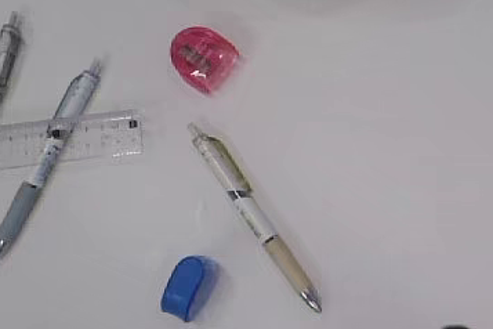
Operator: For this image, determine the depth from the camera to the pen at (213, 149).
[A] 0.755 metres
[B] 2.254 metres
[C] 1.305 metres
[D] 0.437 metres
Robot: [D] 0.437 metres
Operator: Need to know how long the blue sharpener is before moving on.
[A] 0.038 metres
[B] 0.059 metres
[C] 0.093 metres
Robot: [A] 0.038 metres
